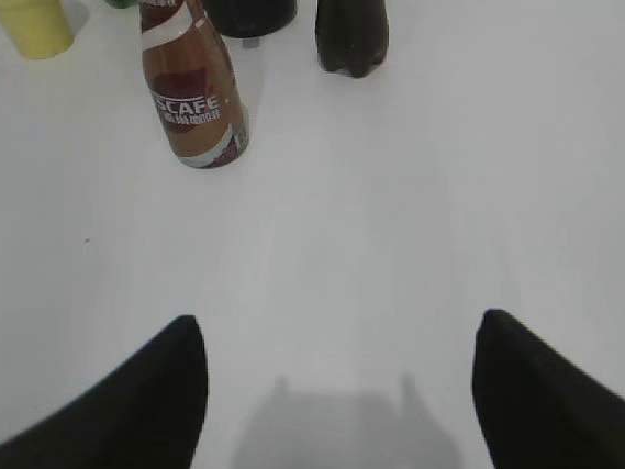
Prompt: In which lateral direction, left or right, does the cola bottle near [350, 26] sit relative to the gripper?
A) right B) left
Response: A

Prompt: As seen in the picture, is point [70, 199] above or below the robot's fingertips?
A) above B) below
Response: A

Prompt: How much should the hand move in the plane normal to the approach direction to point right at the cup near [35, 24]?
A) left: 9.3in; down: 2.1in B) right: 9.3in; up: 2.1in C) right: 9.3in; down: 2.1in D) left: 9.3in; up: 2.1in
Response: D

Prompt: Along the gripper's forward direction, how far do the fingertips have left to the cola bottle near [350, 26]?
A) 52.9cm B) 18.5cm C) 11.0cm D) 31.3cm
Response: D

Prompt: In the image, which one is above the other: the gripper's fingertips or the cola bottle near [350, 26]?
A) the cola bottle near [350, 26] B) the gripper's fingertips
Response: A

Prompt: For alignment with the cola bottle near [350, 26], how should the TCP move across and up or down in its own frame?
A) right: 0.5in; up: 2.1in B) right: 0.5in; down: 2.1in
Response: A

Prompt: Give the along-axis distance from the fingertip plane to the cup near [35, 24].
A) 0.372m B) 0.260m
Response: A

